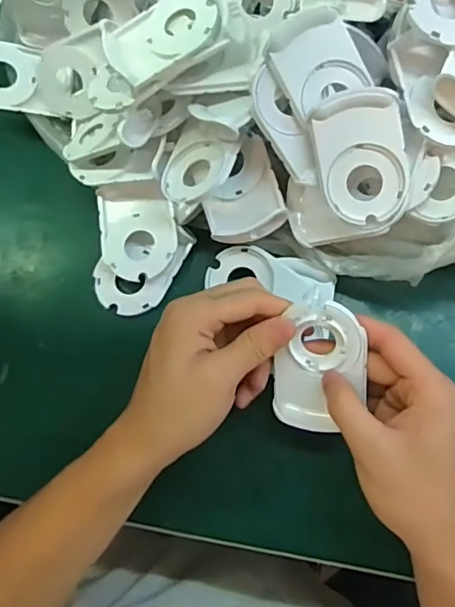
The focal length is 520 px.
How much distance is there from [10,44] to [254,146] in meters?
0.23

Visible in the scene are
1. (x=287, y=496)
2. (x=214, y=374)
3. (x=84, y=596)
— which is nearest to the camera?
(x=214, y=374)

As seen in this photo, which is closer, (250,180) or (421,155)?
(421,155)

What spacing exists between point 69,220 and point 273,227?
177 mm

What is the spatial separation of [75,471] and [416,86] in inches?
12.36

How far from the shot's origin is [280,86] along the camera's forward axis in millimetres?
322

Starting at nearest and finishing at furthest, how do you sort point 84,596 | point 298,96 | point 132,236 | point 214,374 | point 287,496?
point 214,374
point 298,96
point 287,496
point 132,236
point 84,596

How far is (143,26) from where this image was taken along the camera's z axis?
1.154 ft

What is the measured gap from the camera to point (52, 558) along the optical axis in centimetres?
31.6

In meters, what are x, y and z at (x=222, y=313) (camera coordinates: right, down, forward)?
(-0.002, 0.005, 0.303)

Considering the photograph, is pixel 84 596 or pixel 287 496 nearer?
pixel 287 496

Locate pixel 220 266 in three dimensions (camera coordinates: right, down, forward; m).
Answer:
(-0.005, -0.029, 0.394)

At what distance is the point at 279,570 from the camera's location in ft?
1.69

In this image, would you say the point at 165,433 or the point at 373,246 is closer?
the point at 165,433

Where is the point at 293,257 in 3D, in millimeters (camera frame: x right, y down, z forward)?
(50, -35, 385)

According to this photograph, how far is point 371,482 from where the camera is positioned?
283mm

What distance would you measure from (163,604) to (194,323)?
11.72 inches

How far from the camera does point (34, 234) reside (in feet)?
1.40

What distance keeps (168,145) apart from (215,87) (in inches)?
2.44

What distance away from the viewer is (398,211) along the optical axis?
330 millimetres

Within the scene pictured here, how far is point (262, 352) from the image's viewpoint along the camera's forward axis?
0.994 ft

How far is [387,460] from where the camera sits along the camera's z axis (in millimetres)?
277

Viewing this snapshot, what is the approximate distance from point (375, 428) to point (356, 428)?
0.01 m
